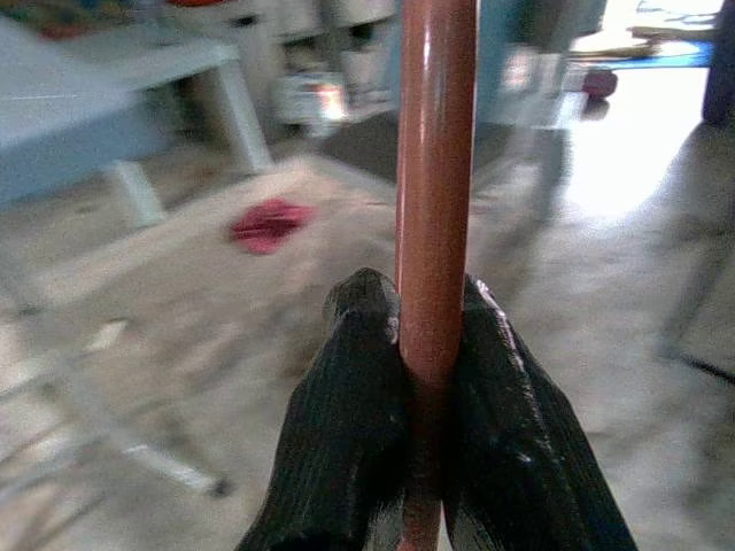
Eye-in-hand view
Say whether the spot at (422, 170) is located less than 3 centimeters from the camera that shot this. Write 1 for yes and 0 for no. 0
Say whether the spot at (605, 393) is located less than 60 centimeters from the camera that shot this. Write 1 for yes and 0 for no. 0
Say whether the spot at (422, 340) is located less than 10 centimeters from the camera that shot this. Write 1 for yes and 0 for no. 1
